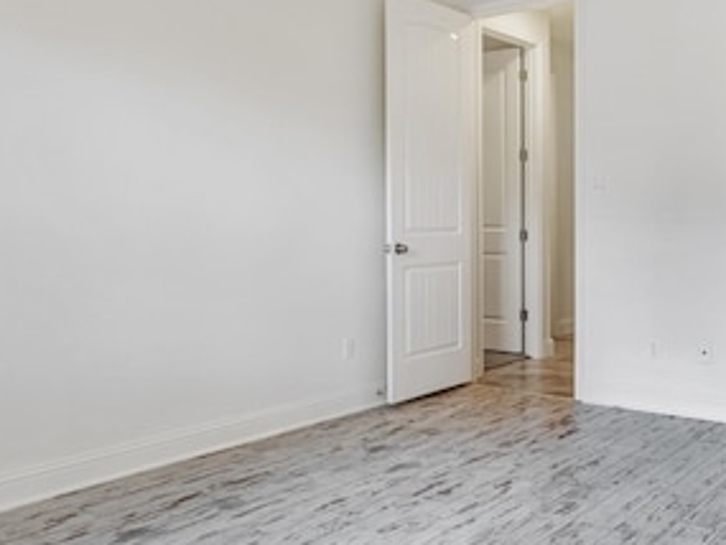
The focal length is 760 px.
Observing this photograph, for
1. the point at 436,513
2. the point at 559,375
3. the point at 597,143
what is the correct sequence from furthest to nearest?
1. the point at 559,375
2. the point at 597,143
3. the point at 436,513

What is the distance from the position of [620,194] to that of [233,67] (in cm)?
225

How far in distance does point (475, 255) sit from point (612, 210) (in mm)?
1053

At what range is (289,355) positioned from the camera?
415cm

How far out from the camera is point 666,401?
4155 millimetres

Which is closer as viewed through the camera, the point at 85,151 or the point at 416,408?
the point at 85,151

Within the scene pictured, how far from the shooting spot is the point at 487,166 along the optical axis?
6.12m

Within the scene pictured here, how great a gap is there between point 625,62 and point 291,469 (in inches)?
113

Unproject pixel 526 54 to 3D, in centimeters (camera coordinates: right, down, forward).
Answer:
(131, -174, 583)

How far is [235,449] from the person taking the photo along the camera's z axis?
383 centimetres

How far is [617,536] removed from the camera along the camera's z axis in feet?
8.53

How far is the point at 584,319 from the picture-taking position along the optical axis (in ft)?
14.7

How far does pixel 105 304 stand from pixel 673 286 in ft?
9.51

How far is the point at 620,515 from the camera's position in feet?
9.11

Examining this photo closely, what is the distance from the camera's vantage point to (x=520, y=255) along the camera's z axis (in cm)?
600

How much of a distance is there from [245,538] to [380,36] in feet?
9.74

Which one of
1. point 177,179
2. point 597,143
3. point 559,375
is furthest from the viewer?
point 559,375

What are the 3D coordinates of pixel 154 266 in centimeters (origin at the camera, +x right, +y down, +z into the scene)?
(-91, -4, 358)

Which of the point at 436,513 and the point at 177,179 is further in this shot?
the point at 177,179

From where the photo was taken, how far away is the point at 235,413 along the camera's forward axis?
12.9ft

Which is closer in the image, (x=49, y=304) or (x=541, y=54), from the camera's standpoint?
(x=49, y=304)

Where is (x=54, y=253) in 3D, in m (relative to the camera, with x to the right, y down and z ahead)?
(-1.21, -0.09, 3.27)

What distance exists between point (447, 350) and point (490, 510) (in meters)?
2.01
